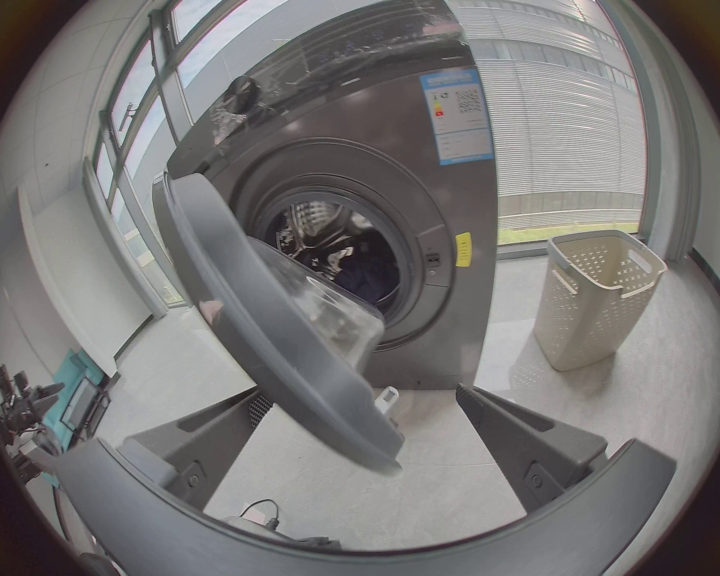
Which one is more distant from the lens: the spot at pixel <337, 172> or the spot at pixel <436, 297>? The spot at pixel <436, 297> is the more distant one.
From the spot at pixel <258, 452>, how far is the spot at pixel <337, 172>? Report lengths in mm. Just about 839 millimetres.
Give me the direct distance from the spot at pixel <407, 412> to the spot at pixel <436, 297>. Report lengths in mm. Roughly 405 millimetres in a straight line.
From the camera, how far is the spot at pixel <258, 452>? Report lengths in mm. It's roughly 500 millimetres from the lens.
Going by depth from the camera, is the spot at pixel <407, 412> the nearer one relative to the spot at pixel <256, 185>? No.
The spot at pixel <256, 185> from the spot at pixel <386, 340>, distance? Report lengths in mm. It's about 408 millimetres.
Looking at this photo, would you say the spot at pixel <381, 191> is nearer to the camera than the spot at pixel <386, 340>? Yes.
